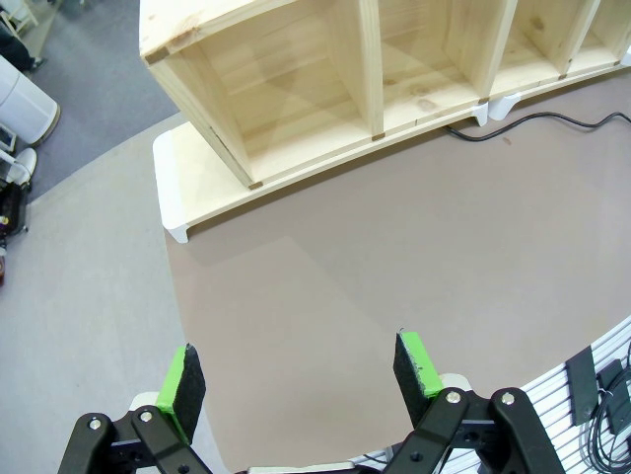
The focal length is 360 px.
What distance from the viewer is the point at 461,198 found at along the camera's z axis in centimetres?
51.2

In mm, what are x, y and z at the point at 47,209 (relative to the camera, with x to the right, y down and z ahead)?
(-1655, -200, 1773)

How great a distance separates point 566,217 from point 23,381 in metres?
2.494

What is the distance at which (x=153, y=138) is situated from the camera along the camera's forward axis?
5.704 ft

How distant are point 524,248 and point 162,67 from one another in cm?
51.8

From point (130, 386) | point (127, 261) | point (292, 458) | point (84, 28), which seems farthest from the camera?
point (84, 28)

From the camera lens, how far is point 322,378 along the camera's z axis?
1.560ft

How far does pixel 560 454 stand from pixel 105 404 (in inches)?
68.99

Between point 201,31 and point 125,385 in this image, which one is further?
point 125,385

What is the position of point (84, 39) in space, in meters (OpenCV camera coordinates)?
(-2.016, -1.772, 2.292)

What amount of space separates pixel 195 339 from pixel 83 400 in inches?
56.74

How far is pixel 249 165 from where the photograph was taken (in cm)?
51.1

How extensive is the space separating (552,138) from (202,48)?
591 millimetres

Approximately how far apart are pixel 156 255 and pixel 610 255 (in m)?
1.629

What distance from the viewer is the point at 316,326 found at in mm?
499

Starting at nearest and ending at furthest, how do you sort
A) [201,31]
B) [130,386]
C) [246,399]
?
[201,31] < [246,399] < [130,386]

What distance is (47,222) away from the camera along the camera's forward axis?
1.741 meters

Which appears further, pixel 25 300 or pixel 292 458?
pixel 25 300

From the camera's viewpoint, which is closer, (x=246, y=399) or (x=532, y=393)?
(x=246, y=399)

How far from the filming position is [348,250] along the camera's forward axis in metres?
0.522

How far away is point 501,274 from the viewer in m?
0.471

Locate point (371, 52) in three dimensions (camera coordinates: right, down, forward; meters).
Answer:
(0.062, -0.209, 0.354)

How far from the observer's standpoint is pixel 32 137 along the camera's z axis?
6.378 ft
